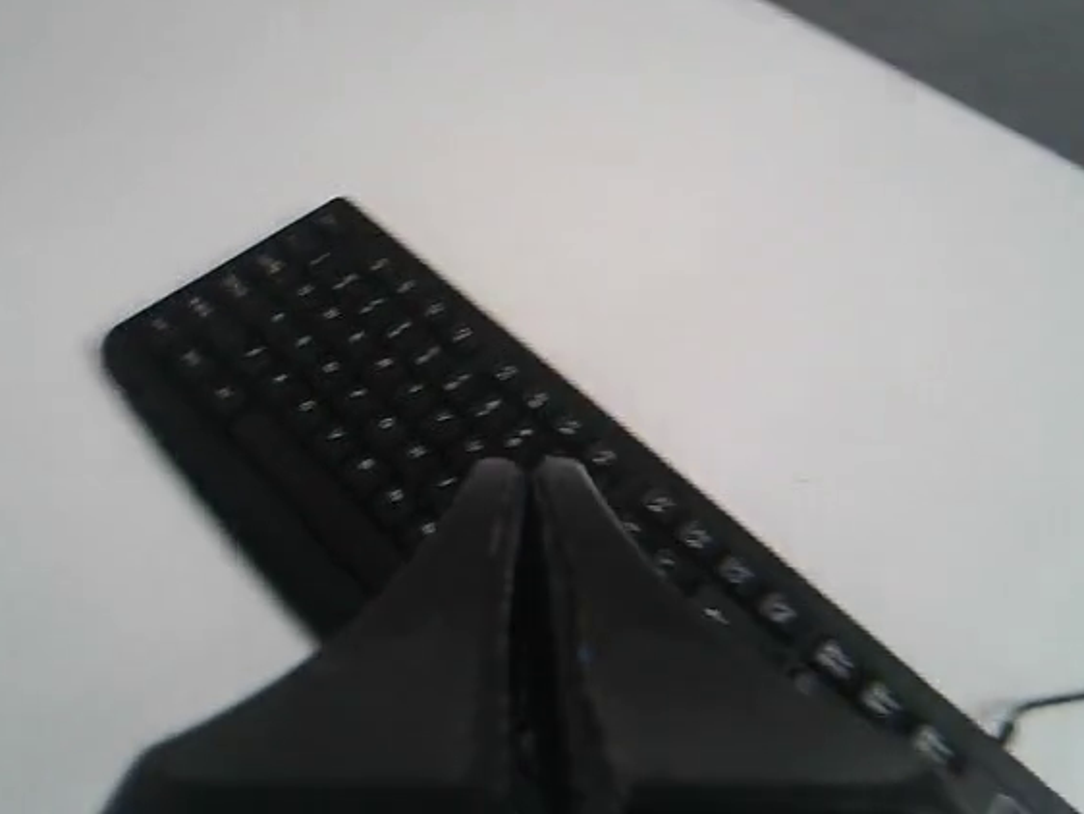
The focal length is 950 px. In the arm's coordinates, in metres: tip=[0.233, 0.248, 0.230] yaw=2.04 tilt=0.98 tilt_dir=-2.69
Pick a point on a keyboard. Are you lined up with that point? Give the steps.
Keyboard: pixel (319, 380)
Spot straight below the gripper: below the picture
Gap right in the picture ≈ -0.072 m
Gap up in the picture ≈ 0.171 m
Picture right, in the arm's axes = (cos(yaw), sin(yaw)) = (cos(2.04), sin(2.04)) = (-0.452, 0.892)
Picture up, in the arm's axes = (-sin(yaw), cos(yaw)) = (-0.892, -0.452)
Move = gap right × picture right + gap up × picture up = -0.072 × (-0.452, 0.892) + 0.171 × (-0.892, -0.452) = (-0.120, -0.142) m
New position = tip + move = (0.233, 0.248) + (-0.120, -0.142) = (0.113, 0.106) m
Length of the move = √((-0.120)² + (-0.142)²) = 0.186 m
Lined up (within 0.02 m)? 0.186 ≥ 0.02, so no
